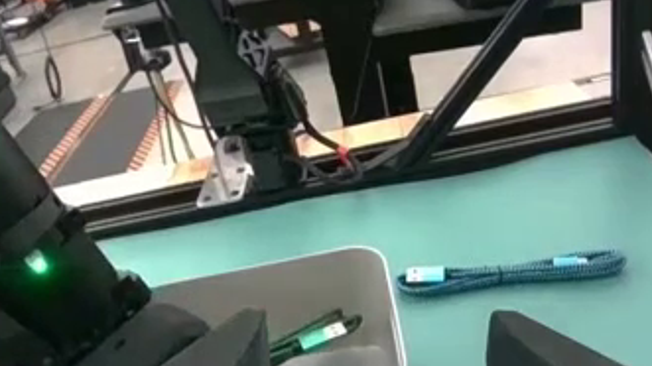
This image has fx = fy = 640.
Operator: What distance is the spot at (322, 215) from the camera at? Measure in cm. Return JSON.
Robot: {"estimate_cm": 69.7}
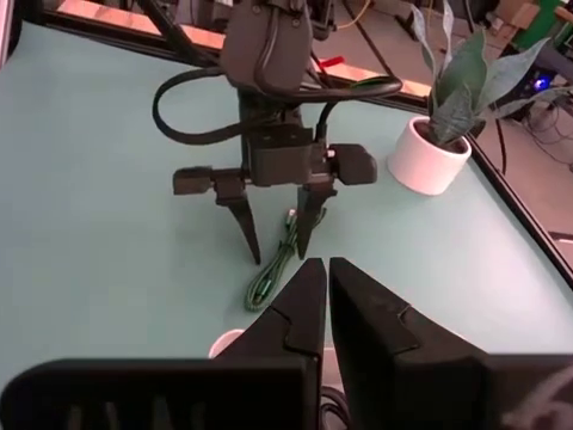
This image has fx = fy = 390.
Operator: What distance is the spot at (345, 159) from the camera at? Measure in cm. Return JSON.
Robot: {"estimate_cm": 33.5}
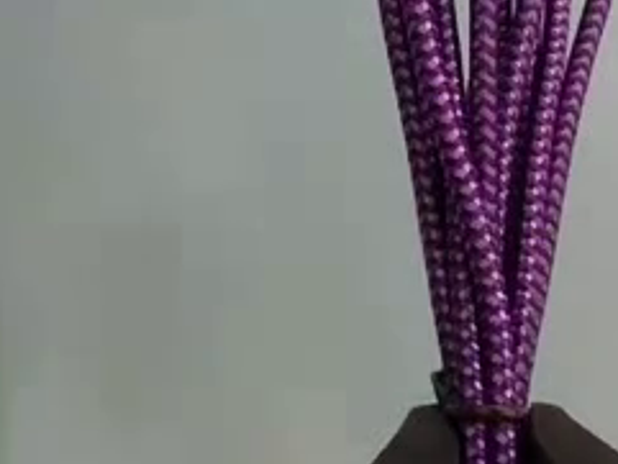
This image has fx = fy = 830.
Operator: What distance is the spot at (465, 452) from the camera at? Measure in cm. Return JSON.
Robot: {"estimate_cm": 8.9}
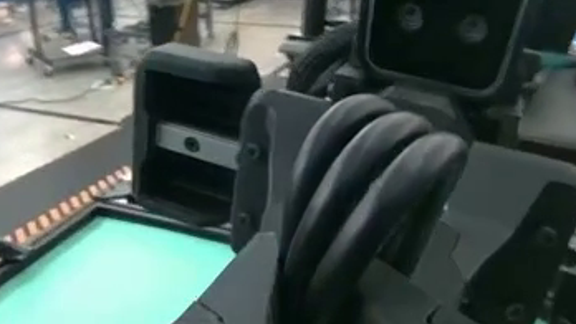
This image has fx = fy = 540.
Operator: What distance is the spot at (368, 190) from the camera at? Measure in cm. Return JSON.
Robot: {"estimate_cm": 8.5}
